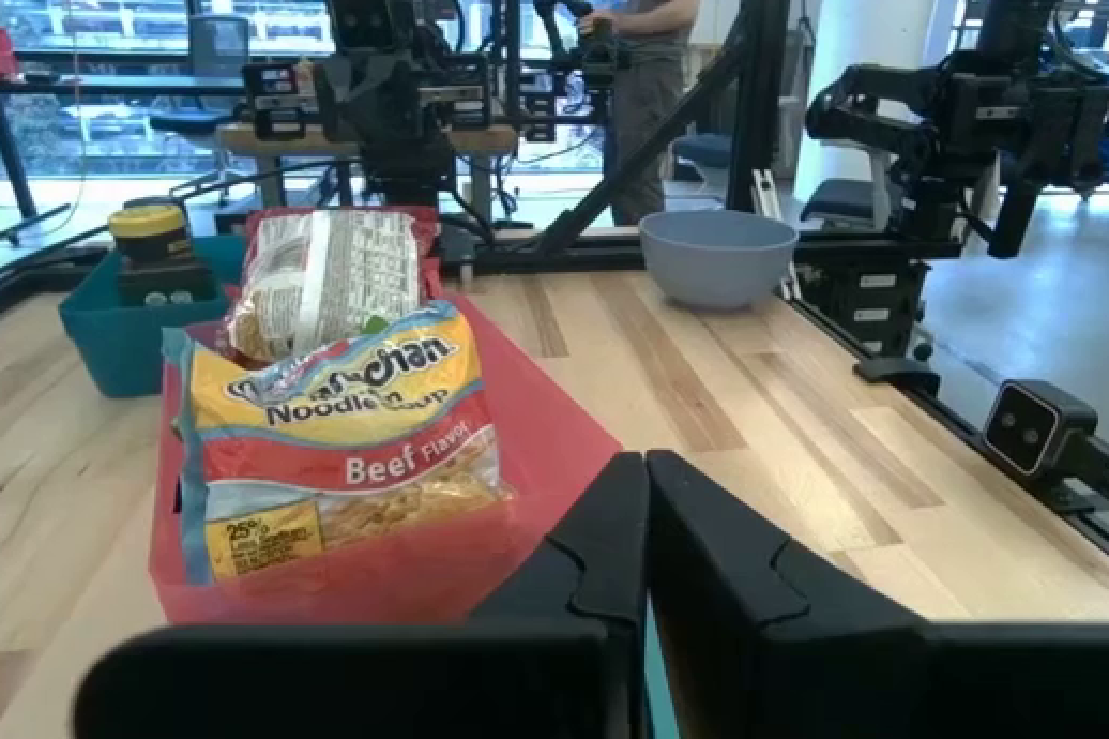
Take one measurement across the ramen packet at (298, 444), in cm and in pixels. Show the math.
Physical span ≈ 11.2 cm
Edges: (184, 456), (490, 424)
Span in pixels = sqrt((490 - 184)^2 + (456 - 424)^2) = 308 px
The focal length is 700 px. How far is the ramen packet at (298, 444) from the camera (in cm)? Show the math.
Distance from the camera = focal length * physical span / span in pixels = 700 * 11.2 / 308 = 25.5 cm
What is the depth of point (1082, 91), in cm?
70.8
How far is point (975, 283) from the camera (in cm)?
344.7
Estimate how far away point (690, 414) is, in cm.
47.9
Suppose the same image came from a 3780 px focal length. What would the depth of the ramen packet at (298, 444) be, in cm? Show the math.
Distance from the camera = focal length * physical span / span in pixels = 3780 * 11.2 / 308 = 137.5 cm
